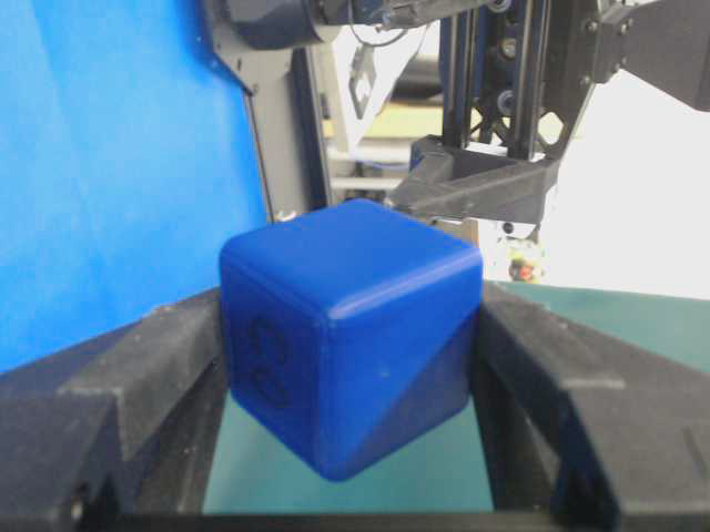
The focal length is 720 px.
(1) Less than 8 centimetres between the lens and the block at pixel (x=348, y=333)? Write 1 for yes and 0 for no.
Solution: 0
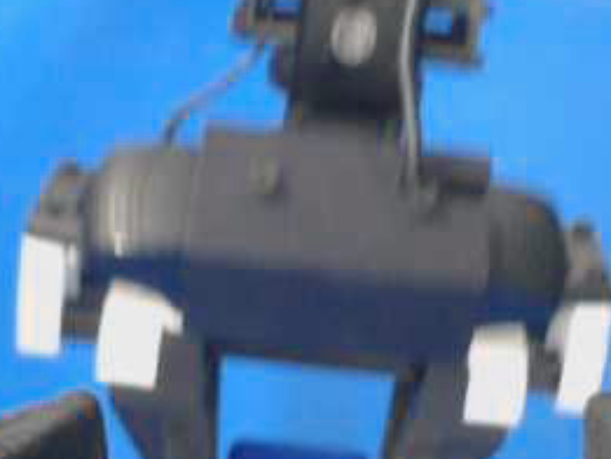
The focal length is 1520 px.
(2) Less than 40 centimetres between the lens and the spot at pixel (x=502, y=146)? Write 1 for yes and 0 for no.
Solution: 0
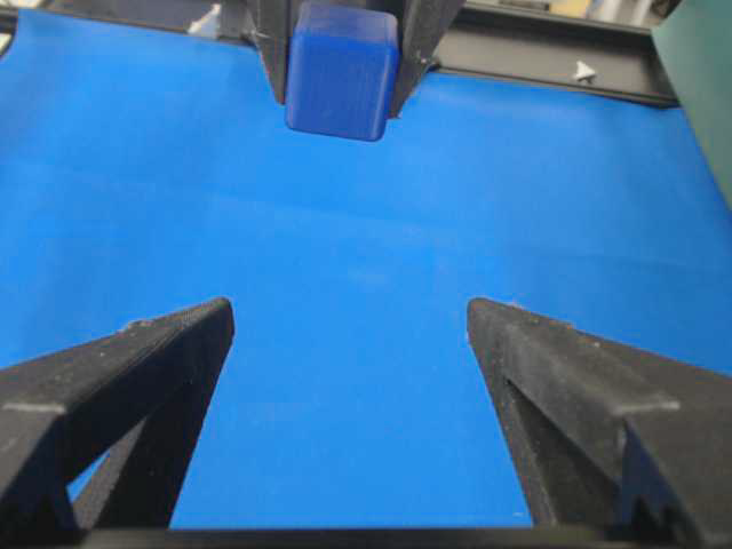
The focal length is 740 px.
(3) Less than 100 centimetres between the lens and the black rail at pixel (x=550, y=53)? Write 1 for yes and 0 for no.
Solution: 1
